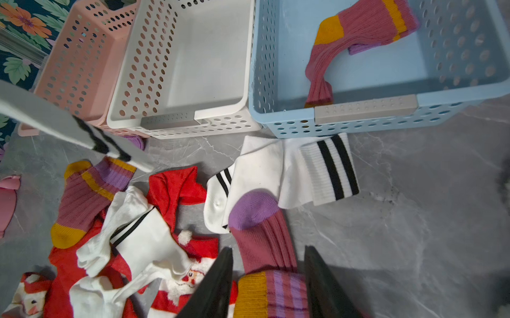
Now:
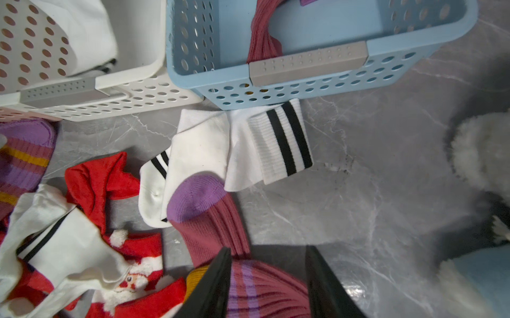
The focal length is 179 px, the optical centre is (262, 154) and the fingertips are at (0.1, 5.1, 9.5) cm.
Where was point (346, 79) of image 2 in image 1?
[393, 119]
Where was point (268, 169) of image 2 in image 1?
[318, 192]
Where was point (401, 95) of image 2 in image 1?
[448, 135]
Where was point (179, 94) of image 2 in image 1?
[245, 124]
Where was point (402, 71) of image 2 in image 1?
[449, 115]
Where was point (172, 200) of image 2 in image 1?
[234, 210]
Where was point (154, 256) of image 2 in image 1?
[212, 257]
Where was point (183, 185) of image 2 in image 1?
[244, 199]
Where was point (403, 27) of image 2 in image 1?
[449, 77]
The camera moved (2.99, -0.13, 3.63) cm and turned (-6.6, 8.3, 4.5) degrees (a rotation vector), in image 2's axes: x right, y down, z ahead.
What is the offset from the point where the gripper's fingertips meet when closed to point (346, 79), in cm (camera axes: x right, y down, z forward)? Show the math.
In image 1: (393, 119)
Lens distortion: small, but non-square pixels can throw off triangulation
Estimated depth ≈ 16.6 cm
Right of the camera ≈ 7.7 cm
Down from the camera ≈ -6.5 cm
Offset = (right, down, depth) - fingertips = (7.7, -6.5, 16.6) - (0.1, 5.1, 9.5) = (7.6, -11.6, 7.1) cm
Between the fingers? no
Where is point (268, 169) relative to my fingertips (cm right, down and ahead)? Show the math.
In image 1: (318, 192)
Lens distortion: small
Without the rotation = (318, 192) rotated by (6.6, -8.3, -4.5) degrees = (292, 167)
Shift in x = 292 - 268 = 24 px
Pixels from centre = 292 - 262 = 30 px
Depth = (focal length × move right - pixels from centre × move ahead) / shift = (179 × 2.99 - 30 × 3.63) / 24 = (535.21 - 108.9) / 24 = 426.31 / 24 = 17.8 cm
Right of the camera ≈ 0.5 cm
Down from the camera ≈ 1.3 cm
Offset = (right, down, depth) - fingertips = (0.5, 1.3, 17.8) - (0.1, 5.1, 9.5) = (0.4, -3.8, 8.3) cm
Between the fingers? no
